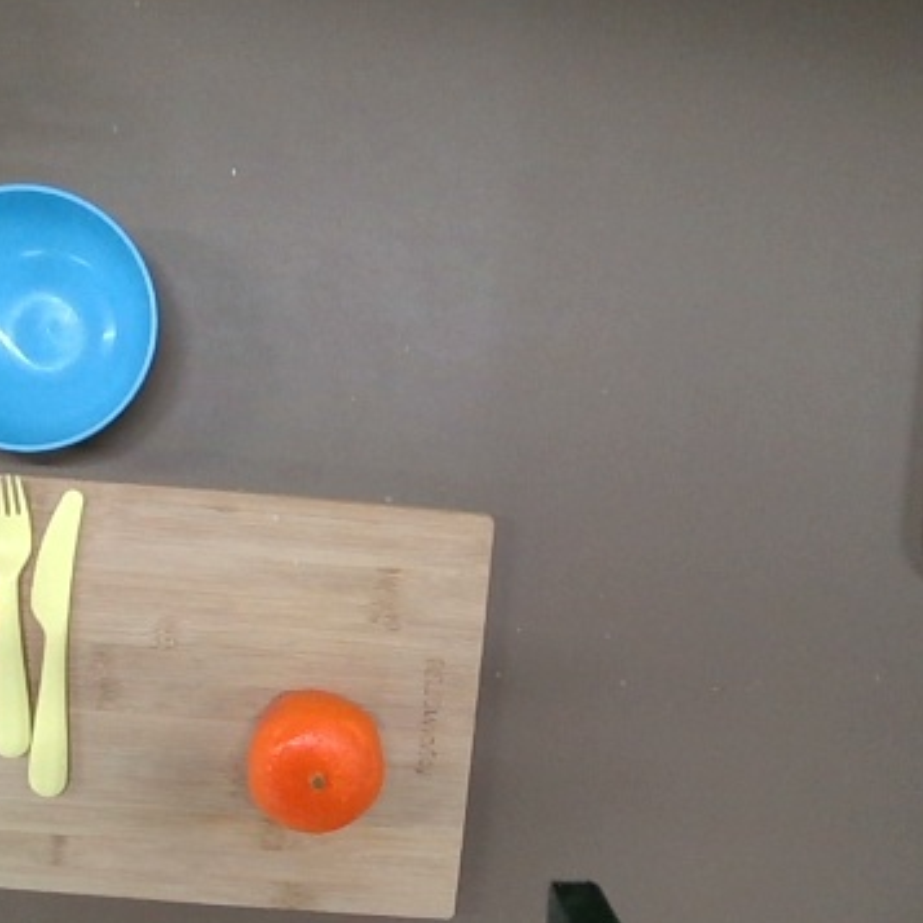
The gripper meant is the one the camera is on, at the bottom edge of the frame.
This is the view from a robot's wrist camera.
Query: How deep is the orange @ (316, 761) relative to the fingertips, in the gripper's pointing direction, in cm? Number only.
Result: 34.2
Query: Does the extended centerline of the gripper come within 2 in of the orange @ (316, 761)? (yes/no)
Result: No
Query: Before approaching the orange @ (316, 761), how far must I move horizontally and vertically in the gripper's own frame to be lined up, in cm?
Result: 0.9 to the right / 8.9 down
